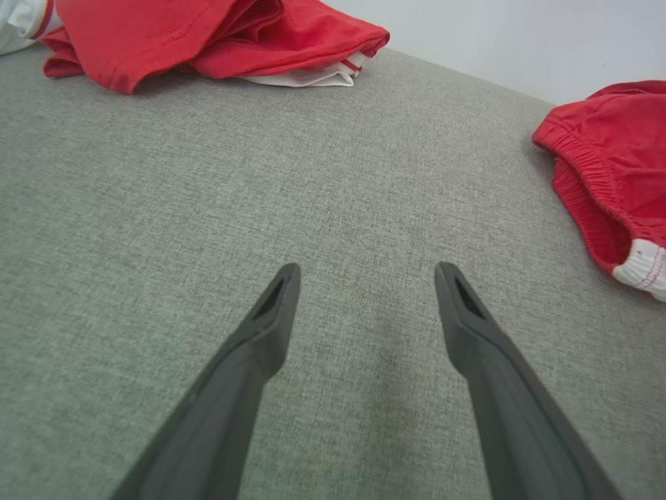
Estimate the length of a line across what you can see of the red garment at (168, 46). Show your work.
Real size ≈ 20.3 cm
Endpoints: (49, 46), (381, 46)
Size in pixels = 381 - 49 = 332 px
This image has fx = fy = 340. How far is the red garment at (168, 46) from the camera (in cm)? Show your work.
Depth = focal length * real size / size in pixels = 340 * 20.3 / 332 = 20.8 cm
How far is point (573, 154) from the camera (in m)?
0.19
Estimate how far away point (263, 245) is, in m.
0.14
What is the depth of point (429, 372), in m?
0.13
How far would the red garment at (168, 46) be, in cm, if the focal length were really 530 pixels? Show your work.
Depth = focal length * real size / size in pixels = 530 * 20.3 / 332 = 32.4 cm
